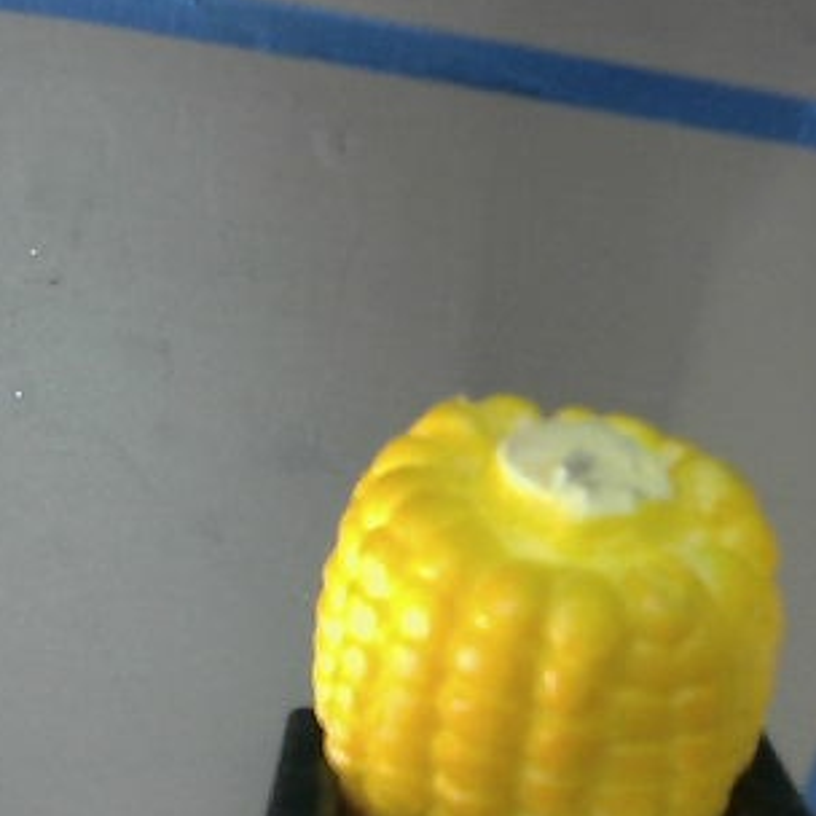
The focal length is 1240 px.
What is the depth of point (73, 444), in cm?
26.4
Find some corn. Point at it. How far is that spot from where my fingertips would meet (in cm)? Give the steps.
Where the fingertips would meet: pixel (513, 777), depth ≈ 16.0 cm
Corn: pixel (551, 602), depth ≈ 11.8 cm
Forward = object depth − fingertip depth = 11.8 − 16.0 = -4.2 cm
Right of the fingertips ≈ 0.0 cm
Down from the fingertips ≈ -3.2 cm
Straight-line distance = √(forward² + right² + down²) = √((-4.2)² + 0.0² + (-3.2)²) = 5.3 cm
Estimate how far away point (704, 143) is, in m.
0.244
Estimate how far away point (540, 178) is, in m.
0.244
